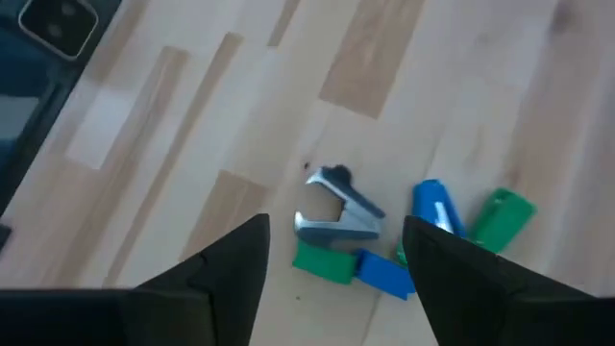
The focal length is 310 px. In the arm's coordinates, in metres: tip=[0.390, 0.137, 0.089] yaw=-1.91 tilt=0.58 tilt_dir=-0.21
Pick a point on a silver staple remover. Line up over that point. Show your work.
Silver staple remover: at (357, 221)
Where the gripper would land: (337, 234)
Error right in the picture ≈ 0.013 m
Error up in the picture ≈ 0.008 m
Picture right, in the arm's axes = (cos(yaw), sin(yaw)) = (cos(-1.91), sin(-1.91)) = (-0.333, -0.943)
Picture up, in the arm's axes = (-sin(yaw), cos(yaw)) = (0.943, -0.333)
Move = error right × picture right + error up × picture up = 0.013 × (-0.333, -0.943) + 0.008 × (0.943, -0.333) = (0.003, -0.015) m
New position = tip + move = (0.390, 0.137) + (0.003, -0.015) = (0.393, 0.122) m
Distance to move = √(0.003² + (-0.015)²) = 0.015 m
Lined up before moving (within 0.02 m)? 0.015 < 0.02, so yes
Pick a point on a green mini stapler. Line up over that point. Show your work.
Green mini stapler: at (501, 216)
Where the gripper would land: (337, 234)
Error right in the picture ≈ 0.095 m
Error up in the picture ≈ 0.010 m
Picture right, in the arm's axes = (cos(yaw), sin(yaw)) = (cos(-1.91), sin(-1.91)) = (-0.333, -0.943)
Picture up, in the arm's axes = (-sin(yaw), cos(yaw)) = (0.943, -0.333)
Move = error right × picture right + error up × picture up = 0.095 × (-0.333, -0.943) + 0.010 × (0.943, -0.333) = (-0.022, -0.093) m
New position = tip + move = (0.390, 0.137) + (-0.022, -0.093) = (0.368, 0.044) m
Distance to move = √((-0.022)² + (-0.093)²) = 0.096 m
Lined up before moving (within 0.02 m)? 0.096 ≥ 0.02, so no
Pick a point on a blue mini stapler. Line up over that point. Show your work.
Blue mini stapler: at (434, 208)
Where the gripper would land: (337, 234)
Error right in the picture ≈ 0.059 m
Error up in the picture ≈ 0.016 m
Picture right, in the arm's axes = (cos(yaw), sin(yaw)) = (cos(-1.91), sin(-1.91)) = (-0.333, -0.943)
Picture up, in the arm's axes = (-sin(yaw), cos(yaw)) = (0.943, -0.333)
Move = error right × picture right + error up × picture up = 0.059 × (-0.333, -0.943) + 0.016 × (0.943, -0.333) = (-0.005, -0.061) m
New position = tip + move = (0.390, 0.137) + (-0.005, -0.061) = (0.385, 0.076) m
Distance to move = √((-0.005)² + (-0.061)²) = 0.061 m
Lined up before moving (within 0.02 m)? 0.061 ≥ 0.02, so no
